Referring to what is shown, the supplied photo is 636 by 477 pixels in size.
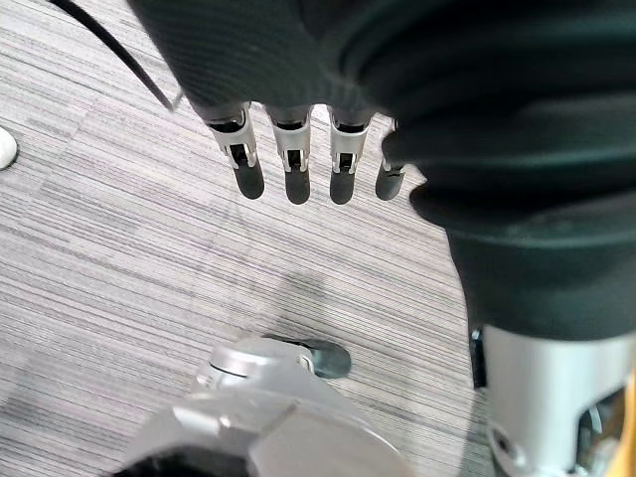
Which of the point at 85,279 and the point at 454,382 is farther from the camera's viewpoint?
the point at 454,382

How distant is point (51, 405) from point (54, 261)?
9.24 inches

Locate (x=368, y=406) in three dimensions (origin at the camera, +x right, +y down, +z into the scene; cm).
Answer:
(7.7, 30.0, 56.9)

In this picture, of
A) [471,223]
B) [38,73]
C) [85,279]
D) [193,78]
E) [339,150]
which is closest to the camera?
[471,223]

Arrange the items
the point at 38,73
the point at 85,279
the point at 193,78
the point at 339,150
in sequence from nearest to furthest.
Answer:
the point at 193,78 < the point at 339,150 < the point at 85,279 < the point at 38,73

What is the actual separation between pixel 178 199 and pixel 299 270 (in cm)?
27.2

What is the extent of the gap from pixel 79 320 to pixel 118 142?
1.098ft

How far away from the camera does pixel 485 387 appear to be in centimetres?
6.1

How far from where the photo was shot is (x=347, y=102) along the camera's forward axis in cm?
9.4

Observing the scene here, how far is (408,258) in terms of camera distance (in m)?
0.650

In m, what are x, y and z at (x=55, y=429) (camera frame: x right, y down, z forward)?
(-0.431, 0.288, 0.471)

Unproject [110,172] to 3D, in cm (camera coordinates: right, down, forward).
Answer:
(-40.8, -14.2, 56.9)

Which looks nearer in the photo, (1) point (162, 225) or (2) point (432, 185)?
(2) point (432, 185)

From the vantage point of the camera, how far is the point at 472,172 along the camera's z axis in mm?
53

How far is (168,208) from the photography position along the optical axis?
1.889 ft

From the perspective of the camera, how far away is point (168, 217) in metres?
0.573

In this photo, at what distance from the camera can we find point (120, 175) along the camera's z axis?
571 millimetres

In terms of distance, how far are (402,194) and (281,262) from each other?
0.315m

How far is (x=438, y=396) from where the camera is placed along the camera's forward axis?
597 mm

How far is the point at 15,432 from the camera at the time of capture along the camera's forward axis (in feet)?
1.507

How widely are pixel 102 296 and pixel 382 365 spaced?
1.713 ft

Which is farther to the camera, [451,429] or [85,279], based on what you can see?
[451,429]

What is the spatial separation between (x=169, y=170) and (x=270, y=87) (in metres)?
0.594
